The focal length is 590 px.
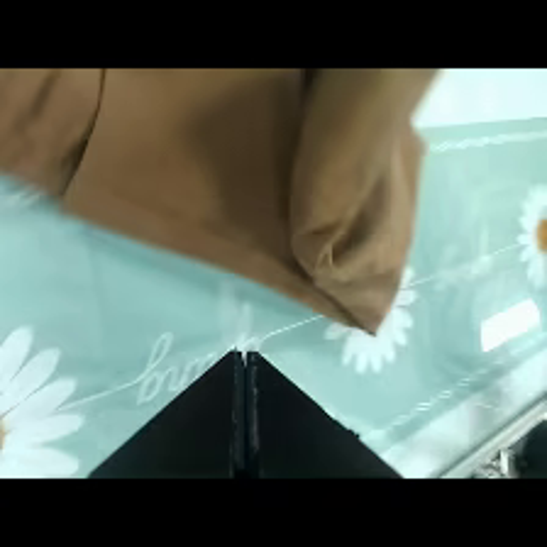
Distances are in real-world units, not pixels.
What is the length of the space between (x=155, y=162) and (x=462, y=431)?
1.303 feet

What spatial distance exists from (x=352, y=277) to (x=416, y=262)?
0.345 ft

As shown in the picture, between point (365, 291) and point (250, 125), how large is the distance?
15.3cm

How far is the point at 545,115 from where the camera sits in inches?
25.60

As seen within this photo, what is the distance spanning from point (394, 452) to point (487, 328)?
0.17 meters

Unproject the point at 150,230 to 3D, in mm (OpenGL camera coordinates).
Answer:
(-61, 30, -339)

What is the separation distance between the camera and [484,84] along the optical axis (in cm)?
57.0

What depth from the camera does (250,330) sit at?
1.273 feet

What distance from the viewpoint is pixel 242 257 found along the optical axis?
382 millimetres

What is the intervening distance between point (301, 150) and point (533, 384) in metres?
0.43

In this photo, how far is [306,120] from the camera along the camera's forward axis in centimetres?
39.6

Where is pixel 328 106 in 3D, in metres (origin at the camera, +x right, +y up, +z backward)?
(0.048, 0.115, -0.380)

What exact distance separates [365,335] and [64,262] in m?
0.25

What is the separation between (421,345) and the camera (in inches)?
20.09

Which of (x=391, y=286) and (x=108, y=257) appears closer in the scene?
(x=108, y=257)

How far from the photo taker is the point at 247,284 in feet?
1.27

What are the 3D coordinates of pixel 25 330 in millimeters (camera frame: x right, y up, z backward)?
(-116, -24, -296)

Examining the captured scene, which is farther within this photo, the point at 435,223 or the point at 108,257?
the point at 435,223

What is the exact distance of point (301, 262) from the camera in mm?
408

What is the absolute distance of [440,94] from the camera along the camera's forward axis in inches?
20.68

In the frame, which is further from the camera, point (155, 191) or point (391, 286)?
point (391, 286)
